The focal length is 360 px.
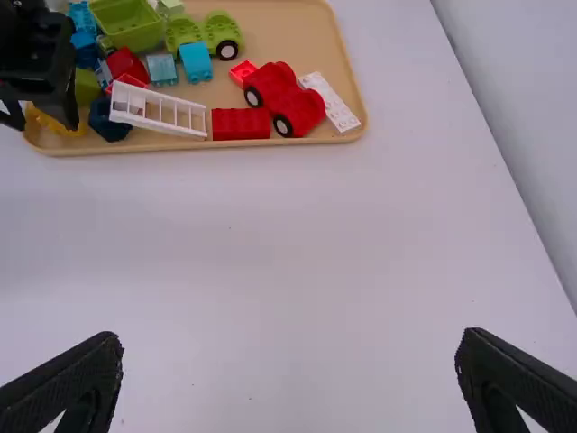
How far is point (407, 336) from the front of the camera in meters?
0.33

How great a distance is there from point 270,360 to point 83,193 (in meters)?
0.24

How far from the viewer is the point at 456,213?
0.40m

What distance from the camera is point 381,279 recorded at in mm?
353

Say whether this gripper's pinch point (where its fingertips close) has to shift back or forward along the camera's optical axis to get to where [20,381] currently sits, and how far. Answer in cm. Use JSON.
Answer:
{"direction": "back", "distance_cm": 2.9}

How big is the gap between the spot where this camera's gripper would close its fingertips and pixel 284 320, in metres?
0.23

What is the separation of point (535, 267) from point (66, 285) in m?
0.47

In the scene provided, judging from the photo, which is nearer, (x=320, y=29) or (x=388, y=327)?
(x=388, y=327)

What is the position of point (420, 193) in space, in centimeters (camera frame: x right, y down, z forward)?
(15.1, -3.1, 40.7)

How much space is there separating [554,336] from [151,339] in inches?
15.29

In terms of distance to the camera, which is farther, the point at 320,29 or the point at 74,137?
the point at 320,29

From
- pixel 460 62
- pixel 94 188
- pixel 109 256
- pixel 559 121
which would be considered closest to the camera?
pixel 109 256

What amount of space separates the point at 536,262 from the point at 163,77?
47.2cm

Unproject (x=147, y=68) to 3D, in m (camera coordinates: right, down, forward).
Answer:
(-0.171, -0.184, 0.423)

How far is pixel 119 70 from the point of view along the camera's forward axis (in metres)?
0.39

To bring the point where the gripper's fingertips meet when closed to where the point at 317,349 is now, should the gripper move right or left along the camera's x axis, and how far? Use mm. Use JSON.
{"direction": "right", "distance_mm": 24}

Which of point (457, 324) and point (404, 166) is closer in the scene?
point (457, 324)

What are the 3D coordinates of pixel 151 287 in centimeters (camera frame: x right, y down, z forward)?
(-12.5, 6.0, 32.0)

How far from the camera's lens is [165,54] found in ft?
1.42

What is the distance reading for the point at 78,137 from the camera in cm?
37.5

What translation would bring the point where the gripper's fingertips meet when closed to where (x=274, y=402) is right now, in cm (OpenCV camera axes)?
(-1.3, 11.6, 19.6)

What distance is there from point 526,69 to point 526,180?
0.456 ft

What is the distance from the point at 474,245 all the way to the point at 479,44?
324mm

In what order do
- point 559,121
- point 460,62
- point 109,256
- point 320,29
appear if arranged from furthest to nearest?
point 460,62, point 320,29, point 559,121, point 109,256

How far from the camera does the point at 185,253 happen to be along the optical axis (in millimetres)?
338

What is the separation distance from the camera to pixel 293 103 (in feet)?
1.31

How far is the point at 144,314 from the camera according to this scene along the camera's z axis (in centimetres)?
30.8
